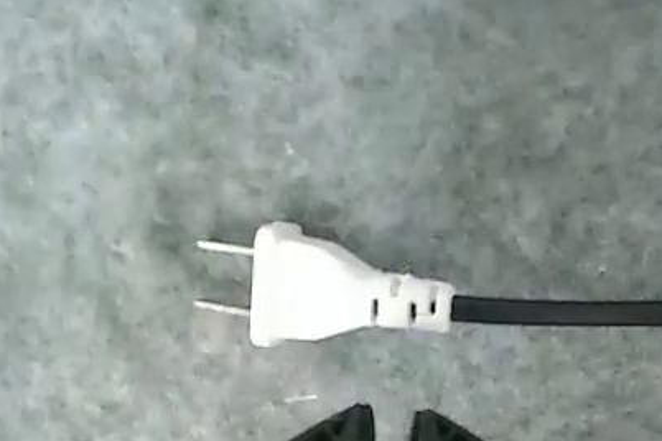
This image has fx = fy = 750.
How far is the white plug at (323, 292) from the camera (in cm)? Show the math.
True span ≈ 1.9 cm
Opposite edges: (319, 240), (327, 337)
Apparent span = √((327 - 319)² + (337 - 240)²) = 97 px
Distance = focal length × true span / apparent span = 750 × 1.9 / 97 = 14.7 cm
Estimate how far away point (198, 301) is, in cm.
16.3
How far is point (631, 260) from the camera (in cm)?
15.4
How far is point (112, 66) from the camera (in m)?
0.15
